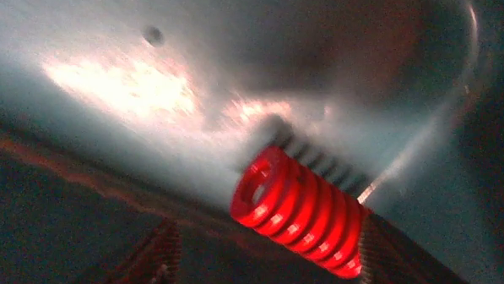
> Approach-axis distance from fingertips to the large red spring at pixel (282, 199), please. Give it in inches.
I'd say 0.7 in.
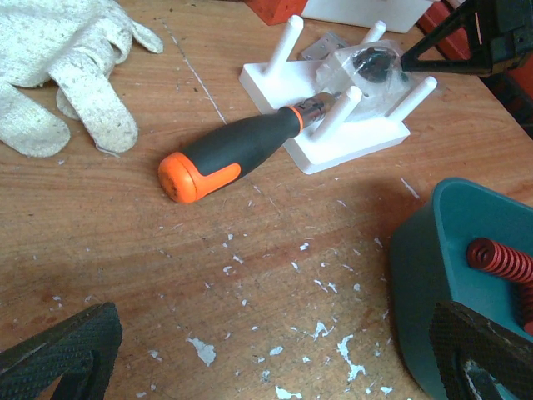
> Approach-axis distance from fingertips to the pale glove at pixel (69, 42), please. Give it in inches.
I'd say 6.5 in.
